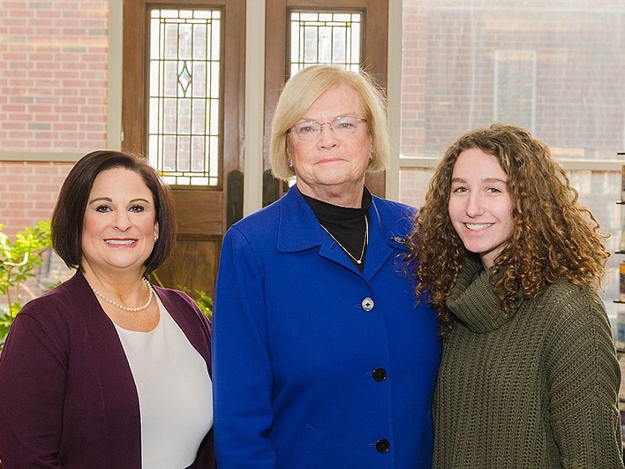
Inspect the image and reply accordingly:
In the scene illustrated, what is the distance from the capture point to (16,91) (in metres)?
4.98

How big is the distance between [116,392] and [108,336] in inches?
5.7

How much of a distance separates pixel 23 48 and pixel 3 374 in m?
3.57

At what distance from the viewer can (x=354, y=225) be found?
2136 mm

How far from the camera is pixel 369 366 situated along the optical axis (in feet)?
6.41

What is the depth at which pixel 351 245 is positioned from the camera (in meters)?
2.10

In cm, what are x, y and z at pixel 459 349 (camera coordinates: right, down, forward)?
(36, 28, 201)

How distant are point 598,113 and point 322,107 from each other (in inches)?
145

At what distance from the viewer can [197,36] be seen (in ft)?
16.2

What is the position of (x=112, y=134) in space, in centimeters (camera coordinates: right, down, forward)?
(-120, -60, 494)

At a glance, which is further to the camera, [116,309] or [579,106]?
[579,106]

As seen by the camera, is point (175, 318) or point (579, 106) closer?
point (175, 318)

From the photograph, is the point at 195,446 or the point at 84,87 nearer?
the point at 195,446

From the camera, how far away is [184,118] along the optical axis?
16.3 feet

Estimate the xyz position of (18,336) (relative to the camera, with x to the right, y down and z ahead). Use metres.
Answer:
(-0.68, 0.24, 1.91)

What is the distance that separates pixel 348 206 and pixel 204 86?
9.92 ft

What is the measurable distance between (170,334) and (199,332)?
12cm

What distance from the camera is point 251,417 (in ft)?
6.31

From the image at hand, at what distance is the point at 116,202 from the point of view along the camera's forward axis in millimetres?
2107

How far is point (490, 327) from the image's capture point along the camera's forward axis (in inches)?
76.2

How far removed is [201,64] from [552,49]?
7.18ft
